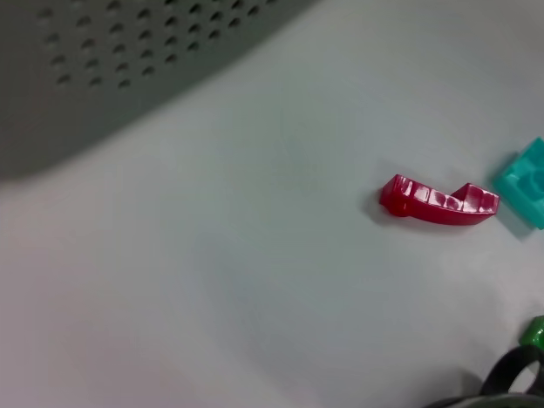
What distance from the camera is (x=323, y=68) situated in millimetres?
264

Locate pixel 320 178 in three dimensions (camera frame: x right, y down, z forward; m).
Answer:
(0.022, -0.012, 0.242)

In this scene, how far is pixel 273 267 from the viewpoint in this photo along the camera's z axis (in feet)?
0.73

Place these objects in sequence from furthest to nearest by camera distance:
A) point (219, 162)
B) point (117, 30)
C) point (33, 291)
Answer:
point (219, 162) > point (33, 291) > point (117, 30)

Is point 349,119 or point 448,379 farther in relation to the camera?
point 349,119

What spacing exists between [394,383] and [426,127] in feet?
0.40

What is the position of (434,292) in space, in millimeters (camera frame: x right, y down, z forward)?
(71, 39, 233)

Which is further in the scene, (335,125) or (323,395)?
(335,125)

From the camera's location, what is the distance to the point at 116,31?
16.5 centimetres

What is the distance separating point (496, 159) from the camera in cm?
26.4

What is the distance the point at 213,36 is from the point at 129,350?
125mm

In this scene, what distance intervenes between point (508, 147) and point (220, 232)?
5.95 inches

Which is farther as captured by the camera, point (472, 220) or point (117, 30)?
point (472, 220)

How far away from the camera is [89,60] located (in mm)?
167

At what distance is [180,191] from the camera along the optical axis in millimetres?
227

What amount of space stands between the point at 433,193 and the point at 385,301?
0.169 feet

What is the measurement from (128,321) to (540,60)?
0.824 feet

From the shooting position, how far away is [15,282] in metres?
0.20

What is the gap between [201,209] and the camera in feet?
0.74

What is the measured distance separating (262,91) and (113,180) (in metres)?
0.08

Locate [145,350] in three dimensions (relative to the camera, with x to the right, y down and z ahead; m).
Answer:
(-0.048, 0.056, 0.202)

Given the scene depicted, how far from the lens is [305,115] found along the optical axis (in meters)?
0.25

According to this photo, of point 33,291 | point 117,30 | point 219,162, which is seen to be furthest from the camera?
point 219,162
